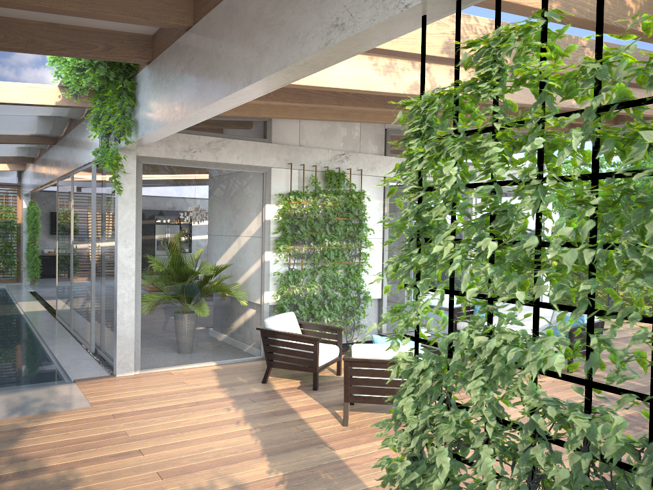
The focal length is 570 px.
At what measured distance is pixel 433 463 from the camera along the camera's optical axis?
2.38m

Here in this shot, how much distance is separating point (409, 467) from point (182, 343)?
17.6 ft

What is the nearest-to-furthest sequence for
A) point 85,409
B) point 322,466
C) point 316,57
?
point 316,57
point 322,466
point 85,409

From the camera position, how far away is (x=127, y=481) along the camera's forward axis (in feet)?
13.1

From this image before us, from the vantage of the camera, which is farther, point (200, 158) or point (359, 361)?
point (200, 158)

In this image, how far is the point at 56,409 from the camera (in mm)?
5570

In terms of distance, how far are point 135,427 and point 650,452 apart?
450cm

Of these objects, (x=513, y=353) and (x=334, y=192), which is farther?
(x=334, y=192)

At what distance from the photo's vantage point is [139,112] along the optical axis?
233 inches

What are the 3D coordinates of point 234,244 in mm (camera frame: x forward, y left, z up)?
(7619, 1237, 9)

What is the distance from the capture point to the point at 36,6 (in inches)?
158

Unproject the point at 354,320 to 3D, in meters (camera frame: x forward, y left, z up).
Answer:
(8.50, -0.42, -1.12)

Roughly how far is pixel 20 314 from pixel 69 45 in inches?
339

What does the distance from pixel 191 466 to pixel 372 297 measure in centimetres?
499

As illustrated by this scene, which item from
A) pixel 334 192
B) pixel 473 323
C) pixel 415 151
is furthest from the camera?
pixel 334 192

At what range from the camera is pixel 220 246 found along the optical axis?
24.7ft

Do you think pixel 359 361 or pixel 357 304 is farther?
pixel 357 304

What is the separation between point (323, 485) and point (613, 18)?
3.87m

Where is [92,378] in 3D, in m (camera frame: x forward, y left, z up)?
(6.70, 2.76, -1.57)

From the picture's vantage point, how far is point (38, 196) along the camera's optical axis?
1992 centimetres

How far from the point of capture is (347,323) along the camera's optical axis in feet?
28.0

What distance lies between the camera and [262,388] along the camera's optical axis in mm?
6401

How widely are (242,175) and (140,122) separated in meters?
1.96
